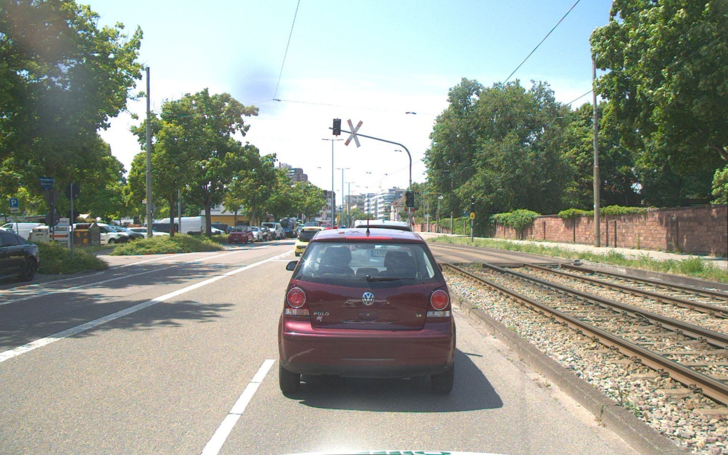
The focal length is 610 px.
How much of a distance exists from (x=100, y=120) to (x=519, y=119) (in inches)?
2124

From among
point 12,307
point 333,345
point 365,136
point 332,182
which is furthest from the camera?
point 332,182

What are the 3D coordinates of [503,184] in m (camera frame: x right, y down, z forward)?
(14.76, -4.13, 67.81)

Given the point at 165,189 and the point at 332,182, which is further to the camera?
the point at 332,182

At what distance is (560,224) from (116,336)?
4076cm

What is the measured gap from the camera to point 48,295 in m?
14.1

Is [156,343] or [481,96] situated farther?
[481,96]

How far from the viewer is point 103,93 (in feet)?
66.6

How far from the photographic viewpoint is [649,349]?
313 inches

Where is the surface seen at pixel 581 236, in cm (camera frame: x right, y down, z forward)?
(1413, 84, 4100)

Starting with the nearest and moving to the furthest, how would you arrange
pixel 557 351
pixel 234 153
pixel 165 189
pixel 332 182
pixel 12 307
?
1. pixel 557 351
2. pixel 12 307
3. pixel 165 189
4. pixel 234 153
5. pixel 332 182

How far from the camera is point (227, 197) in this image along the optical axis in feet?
199

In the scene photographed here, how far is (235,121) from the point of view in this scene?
53360 mm

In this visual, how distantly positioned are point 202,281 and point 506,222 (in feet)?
159

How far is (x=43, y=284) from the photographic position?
17345 mm

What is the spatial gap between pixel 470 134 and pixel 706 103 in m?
51.1

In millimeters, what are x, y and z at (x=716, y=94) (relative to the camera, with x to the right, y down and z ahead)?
(11578, -4132, 20490)

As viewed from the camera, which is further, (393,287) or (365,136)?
(365,136)

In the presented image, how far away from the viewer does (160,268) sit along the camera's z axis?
23.1 meters

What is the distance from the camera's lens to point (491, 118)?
69.5m

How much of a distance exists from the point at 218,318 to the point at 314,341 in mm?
5347

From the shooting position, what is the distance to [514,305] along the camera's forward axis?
39.9ft

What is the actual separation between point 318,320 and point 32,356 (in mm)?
3860
